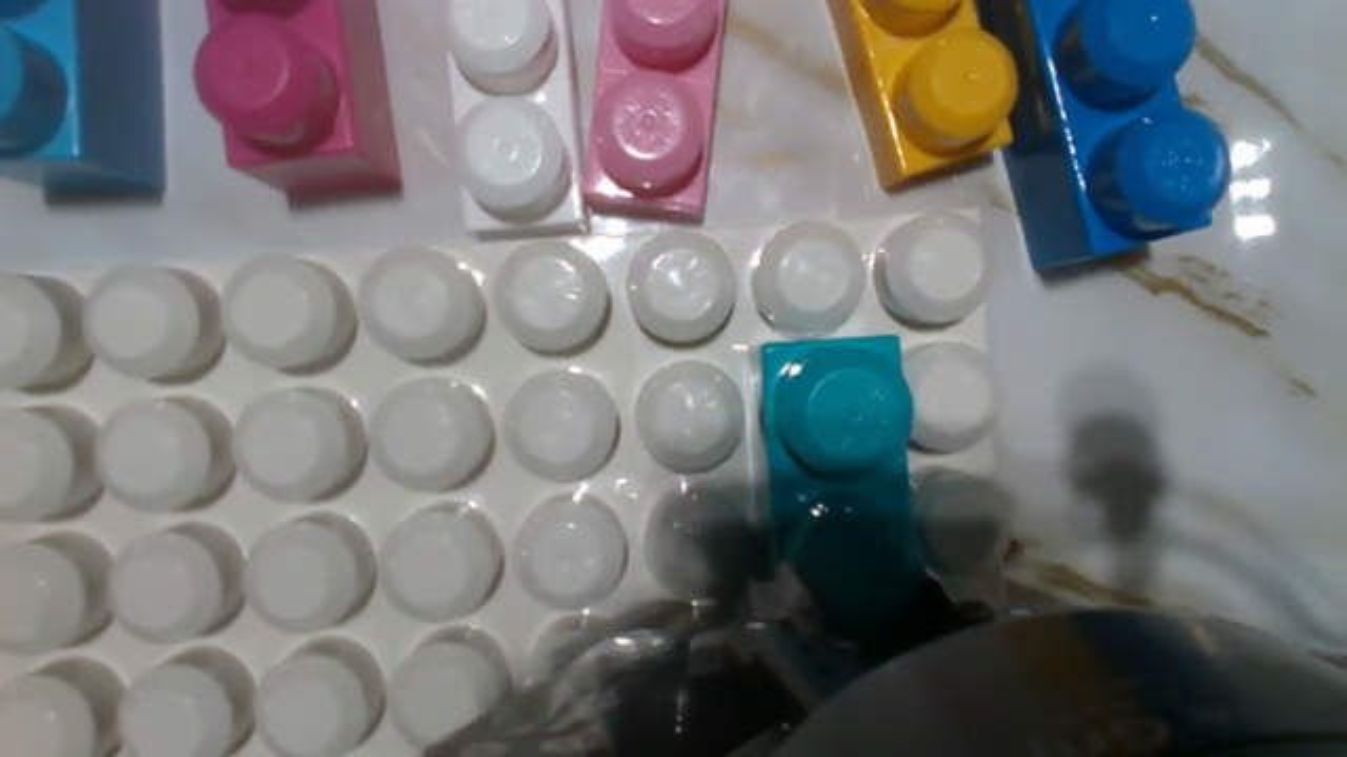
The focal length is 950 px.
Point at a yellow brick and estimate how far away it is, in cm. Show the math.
Position in the image: (910, 38)
Endpoints: (854, 96), (1006, 50)
Apparent span = √((1006 - 854)² + (96 - 50)²) = 159 px
Real span ≈ 4.3 cm
Depth = focal length × real span / apparent span = 950 × 4.3 / 159 = 25.7 cm
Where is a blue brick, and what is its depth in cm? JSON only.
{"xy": [81, 80], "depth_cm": 22.3}
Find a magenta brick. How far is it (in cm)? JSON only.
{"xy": [291, 74], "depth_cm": 20.7}
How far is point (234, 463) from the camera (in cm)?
23.6
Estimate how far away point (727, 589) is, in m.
0.232
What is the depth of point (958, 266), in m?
0.225
